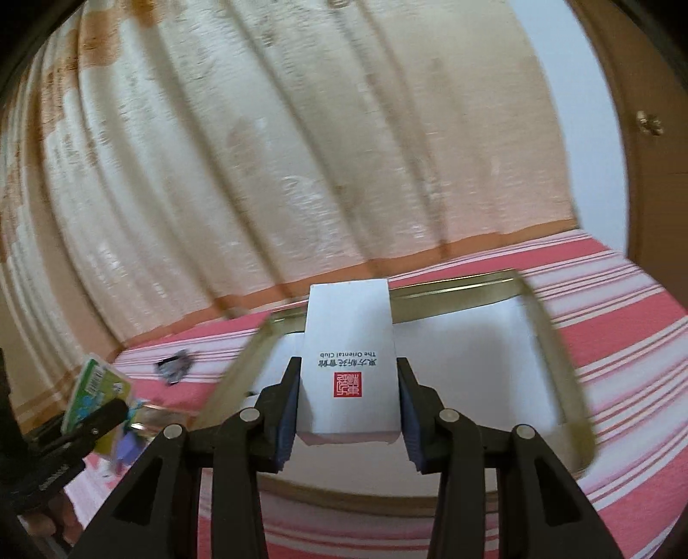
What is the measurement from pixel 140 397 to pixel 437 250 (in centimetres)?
57.4

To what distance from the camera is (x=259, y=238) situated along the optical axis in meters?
0.406

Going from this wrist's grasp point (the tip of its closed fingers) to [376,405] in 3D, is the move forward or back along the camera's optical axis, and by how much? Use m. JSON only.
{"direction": "back", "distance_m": 0.034}

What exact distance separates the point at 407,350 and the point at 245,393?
0.174 m

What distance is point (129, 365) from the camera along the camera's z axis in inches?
19.14

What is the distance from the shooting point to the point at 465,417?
0.073 m

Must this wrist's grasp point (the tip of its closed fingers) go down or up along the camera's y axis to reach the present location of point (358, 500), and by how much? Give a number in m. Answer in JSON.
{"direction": "down", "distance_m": 0.068}

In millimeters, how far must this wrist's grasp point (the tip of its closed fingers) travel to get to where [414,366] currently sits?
122

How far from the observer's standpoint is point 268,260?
16.79 inches

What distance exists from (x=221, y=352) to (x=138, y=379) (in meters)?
0.251

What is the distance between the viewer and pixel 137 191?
35.0 cm

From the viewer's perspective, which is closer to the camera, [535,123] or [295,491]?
[295,491]

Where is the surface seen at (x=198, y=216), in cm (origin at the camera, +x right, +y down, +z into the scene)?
(-24.4, -13.1, 37.1)

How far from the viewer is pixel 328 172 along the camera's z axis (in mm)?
338

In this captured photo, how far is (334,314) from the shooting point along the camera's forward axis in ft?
0.400

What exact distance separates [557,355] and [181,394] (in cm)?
45.0

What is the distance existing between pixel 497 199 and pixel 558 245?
126 millimetres

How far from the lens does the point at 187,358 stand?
0.378m

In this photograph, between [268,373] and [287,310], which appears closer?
[268,373]

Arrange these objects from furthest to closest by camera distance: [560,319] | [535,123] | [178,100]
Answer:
[178,100] → [535,123] → [560,319]

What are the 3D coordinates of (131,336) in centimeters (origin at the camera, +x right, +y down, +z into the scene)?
(-62.2, 11.7, 57.0)

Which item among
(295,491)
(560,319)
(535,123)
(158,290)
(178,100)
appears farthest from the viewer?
(158,290)

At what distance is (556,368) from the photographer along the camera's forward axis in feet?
0.463

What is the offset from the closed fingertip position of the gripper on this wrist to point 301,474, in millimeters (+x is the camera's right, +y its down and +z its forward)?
(-37, 103, 42)

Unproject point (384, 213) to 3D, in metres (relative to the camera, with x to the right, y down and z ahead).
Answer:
(0.053, -0.118, 0.364)

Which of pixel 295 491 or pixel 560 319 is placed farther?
pixel 560 319

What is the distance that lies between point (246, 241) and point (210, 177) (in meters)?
0.124
